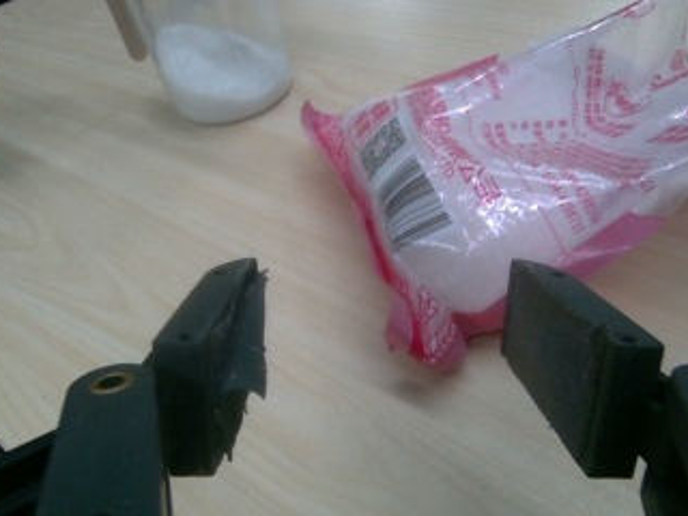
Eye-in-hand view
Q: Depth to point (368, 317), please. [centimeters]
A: 17.6 cm
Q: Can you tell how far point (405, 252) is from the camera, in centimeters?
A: 14.6 cm
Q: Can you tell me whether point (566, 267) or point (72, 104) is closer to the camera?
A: point (566, 267)
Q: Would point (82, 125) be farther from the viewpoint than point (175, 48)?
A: yes
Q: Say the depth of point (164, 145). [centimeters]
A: 27.7 cm
